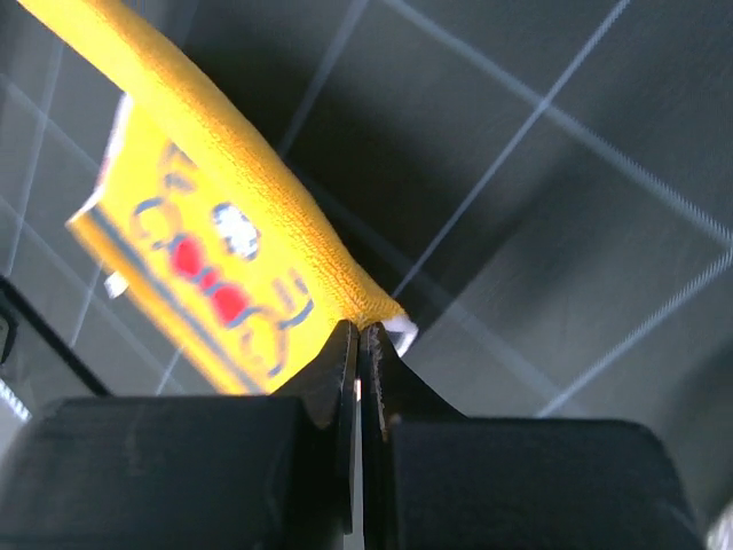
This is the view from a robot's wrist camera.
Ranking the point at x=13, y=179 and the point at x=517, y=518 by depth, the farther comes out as the point at x=13, y=179.
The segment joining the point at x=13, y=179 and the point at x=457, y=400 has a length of 43.4 cm.
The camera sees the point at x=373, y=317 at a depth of 14.8 cm.
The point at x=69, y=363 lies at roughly 43.6 cm from the camera.
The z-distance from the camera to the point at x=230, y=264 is 29.5 cm.
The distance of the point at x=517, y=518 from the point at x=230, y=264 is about 28.5 cm.
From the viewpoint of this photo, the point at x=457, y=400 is 26.8 cm away.
